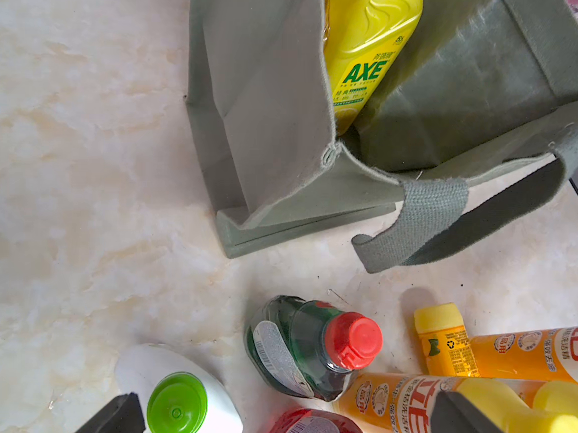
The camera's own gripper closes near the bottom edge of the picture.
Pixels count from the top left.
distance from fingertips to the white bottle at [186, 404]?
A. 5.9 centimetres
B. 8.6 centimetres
B.
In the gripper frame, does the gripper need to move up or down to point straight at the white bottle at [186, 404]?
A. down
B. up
A.
